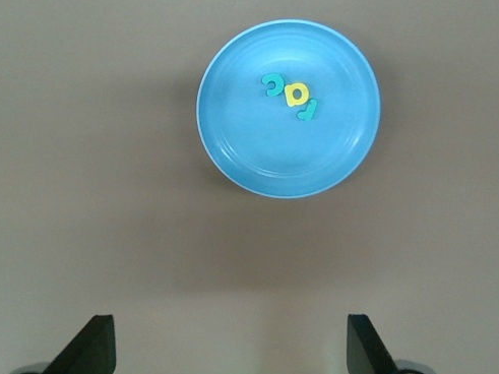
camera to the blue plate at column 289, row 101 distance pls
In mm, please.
430 millimetres.
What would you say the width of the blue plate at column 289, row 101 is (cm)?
19.5 centimetres.
